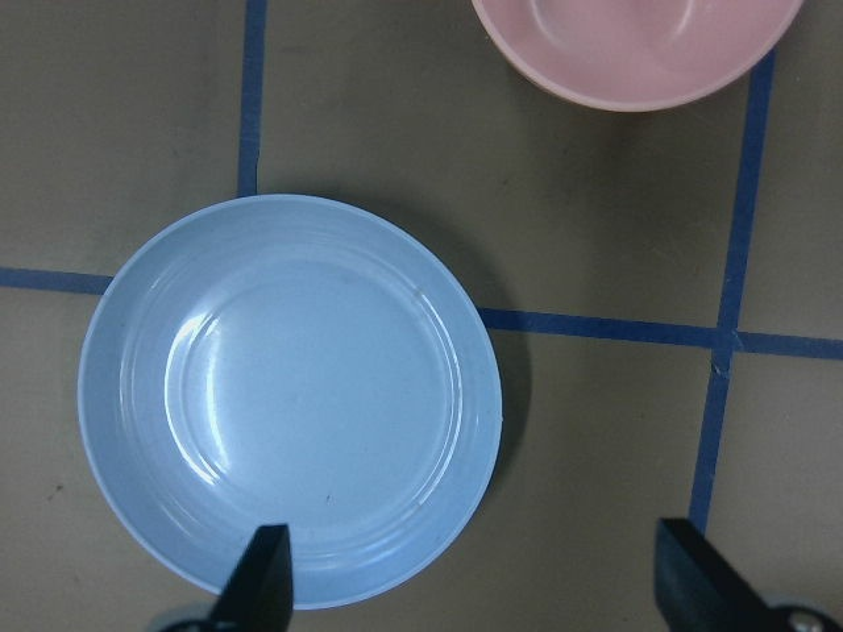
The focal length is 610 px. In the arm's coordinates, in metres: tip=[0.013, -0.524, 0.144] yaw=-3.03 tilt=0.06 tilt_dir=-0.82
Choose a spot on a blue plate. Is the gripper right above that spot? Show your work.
Blue plate: at (287, 368)
Where the gripper would land: (460, 416)
Error right in the picture ≈ -0.086 m
Error up in the picture ≈ 0.025 m
Picture right, in the arm's axes = (cos(yaw), sin(yaw)) = (cos(-3.03), sin(-3.03)) = (-0.994, -0.111)
Picture up, in the arm's axes = (-sin(yaw), cos(yaw)) = (0.111, -0.994)
Move = error right × picture right + error up × picture up = -0.086 × (-0.994, -0.111) + 0.025 × (0.111, -0.994) = (0.088, -0.015) m
New position = tip + move = (0.013, -0.524) + (0.088, -0.015) = (0.101, -0.539) m
Distance to move = √(0.088² + (-0.015)²) = 0.089 m
Lined up (within 0.02 m)? 0.089 ≥ 0.02, so no
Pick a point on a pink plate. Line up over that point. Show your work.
Pink plate: at (625, 55)
Where the gripper would land: (460, 416)
Error right in the picture ≈ 0.077 m
Error up in the picture ≈ 0.165 m
Picture right, in the arm's axes = (cos(yaw), sin(yaw)) = (cos(-3.03), sin(-3.03)) = (-0.994, -0.111)
Picture up, in the arm's axes = (-sin(yaw), cos(yaw)) = (0.111, -0.994)
Move = error right × picture right + error up × picture up = 0.077 × (-0.994, -0.111) + 0.165 × (0.111, -0.994) = (-0.058, -0.173) m
New position = tip + move = (0.013, -0.524) + (-0.058, -0.173) = (-0.045, -0.697) m
Distance to move = √((-0.058)² + (-0.173)²) = 0.182 m
Lined up to begin with (within 0.02 m)? 0.182 ≥ 0.02, so no
